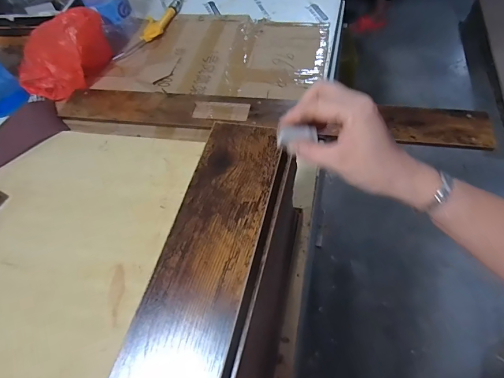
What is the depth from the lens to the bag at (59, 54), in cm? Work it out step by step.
Edge pixels: (66, 10), (66, 99)
Physical size across the view ~ 19.8 cm
Apparent size = 99 - 10 = 89 px
Focal length ~ 330 px
Depth = focal length * physical size / apparent size = 330 * 19.8 / 89 = 73.4 cm
